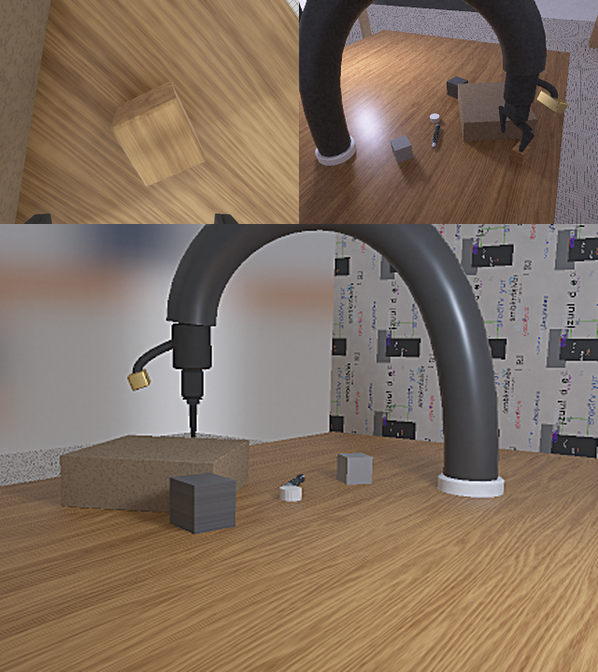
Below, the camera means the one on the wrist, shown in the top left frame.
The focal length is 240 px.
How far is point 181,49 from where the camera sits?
124 mm

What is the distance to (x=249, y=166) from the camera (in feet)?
0.489

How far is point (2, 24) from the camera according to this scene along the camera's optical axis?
8.3cm

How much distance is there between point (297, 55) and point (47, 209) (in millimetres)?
174

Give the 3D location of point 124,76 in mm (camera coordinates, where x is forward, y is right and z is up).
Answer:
(129, -13, 18)

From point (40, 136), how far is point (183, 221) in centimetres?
10.6

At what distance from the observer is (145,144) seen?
10.7cm

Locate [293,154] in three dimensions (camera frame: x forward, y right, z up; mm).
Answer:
(146, 88, -26)

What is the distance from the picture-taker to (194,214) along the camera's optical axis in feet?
0.532

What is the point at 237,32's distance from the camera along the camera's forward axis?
121 millimetres

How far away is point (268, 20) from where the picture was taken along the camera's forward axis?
0.389ft

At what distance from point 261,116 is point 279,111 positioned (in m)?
0.011

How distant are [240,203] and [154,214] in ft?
0.189

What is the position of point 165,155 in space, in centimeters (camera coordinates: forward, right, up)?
(10.9, 0.7, -2.0)

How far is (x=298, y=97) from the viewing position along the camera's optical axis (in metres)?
0.133

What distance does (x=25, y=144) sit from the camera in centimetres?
13.8

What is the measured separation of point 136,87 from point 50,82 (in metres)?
0.045
